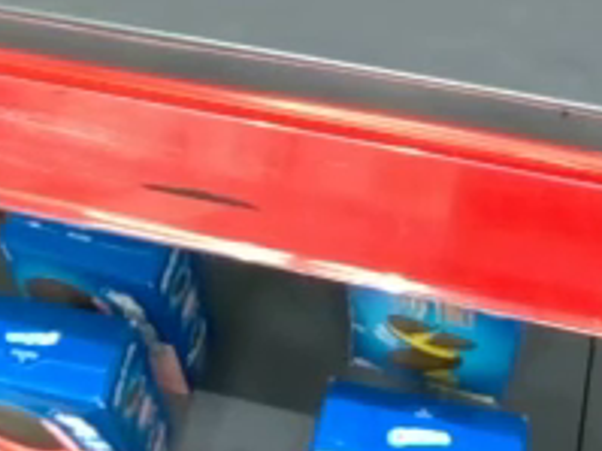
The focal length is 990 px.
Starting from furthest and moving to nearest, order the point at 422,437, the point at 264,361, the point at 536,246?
1. the point at 264,361
2. the point at 422,437
3. the point at 536,246

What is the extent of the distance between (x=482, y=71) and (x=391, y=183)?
3.1cm

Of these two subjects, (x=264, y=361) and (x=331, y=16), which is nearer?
(x=331, y=16)

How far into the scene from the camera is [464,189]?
0.705 feet

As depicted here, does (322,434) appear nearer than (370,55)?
No

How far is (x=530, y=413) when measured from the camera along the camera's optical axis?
23.95 inches

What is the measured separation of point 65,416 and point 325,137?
34.0cm

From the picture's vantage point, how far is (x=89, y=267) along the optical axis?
519mm

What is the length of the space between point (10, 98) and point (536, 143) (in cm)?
12.1

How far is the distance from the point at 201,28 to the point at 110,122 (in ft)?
0.099

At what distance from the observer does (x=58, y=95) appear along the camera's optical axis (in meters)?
0.230

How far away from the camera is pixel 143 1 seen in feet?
0.767

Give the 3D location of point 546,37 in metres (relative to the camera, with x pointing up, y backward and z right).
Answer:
(0.042, -0.219, 0.054)

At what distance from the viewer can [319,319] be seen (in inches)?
25.32

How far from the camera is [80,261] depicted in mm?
519

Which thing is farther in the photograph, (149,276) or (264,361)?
(264,361)

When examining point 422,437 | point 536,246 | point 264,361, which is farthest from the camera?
point 264,361

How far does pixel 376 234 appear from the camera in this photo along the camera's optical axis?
22.7 centimetres

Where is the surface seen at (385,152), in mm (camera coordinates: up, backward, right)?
(16, -215, 18)

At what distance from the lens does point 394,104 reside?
0.218 meters

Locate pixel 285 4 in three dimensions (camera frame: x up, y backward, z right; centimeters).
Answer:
(5.1, -23.0, -0.3)

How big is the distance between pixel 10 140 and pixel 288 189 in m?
0.070
